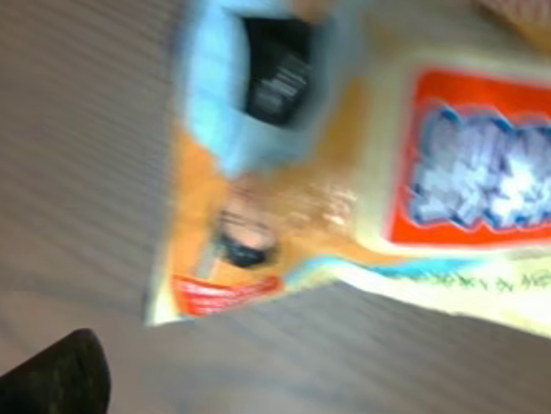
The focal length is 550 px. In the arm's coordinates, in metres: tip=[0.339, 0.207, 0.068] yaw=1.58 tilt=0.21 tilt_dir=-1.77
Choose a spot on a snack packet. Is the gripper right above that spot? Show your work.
Snack packet: at (514, 164)
Spot straight below the gripper: (387, 238)
Error right in the picture ≈ 0.028 m
Error up in the picture ≈ 0.019 m
Picture right, in the arm's axes = (cos(yaw), sin(yaw)) = (cos(1.58), sin(1.58)) = (-0.009, 1.000)
Picture up, in the arm's axes = (-sin(yaw), cos(yaw)) = (-1.000, -0.009)
Move = error right · picture right + error up · picture up = 0.028 · (-0.009, 1.000) + 0.019 · (-1.000, -0.009) = (-0.019, 0.028) m
Goal = tip + move = (0.339, 0.207) + (-0.019, 0.028) = (0.320, 0.235) m
Distance to move = √((-0.019)² + 0.028²) = 0.034 m
Lined up (within 0.02 m)? 0.034 ≥ 0.02, so no
